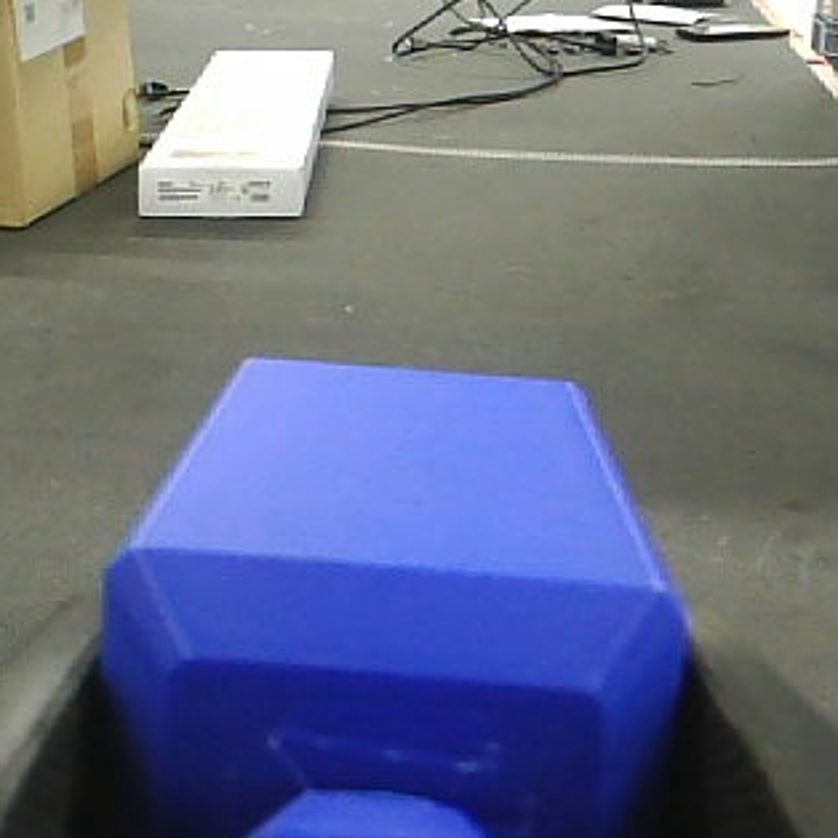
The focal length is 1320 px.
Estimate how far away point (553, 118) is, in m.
1.52
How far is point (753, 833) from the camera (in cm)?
8.9
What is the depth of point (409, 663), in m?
0.09
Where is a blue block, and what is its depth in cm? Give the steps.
Position in the image: (388, 583)
Opposite edges: (112, 703), (670, 712)
Apparent size = √((670 - 112)² + (712 - 703)²) = 558 px
Real size ≈ 4.2 cm
Depth = focal length × real size / apparent size = 1320 × 4.2 / 558 = 9.9 cm
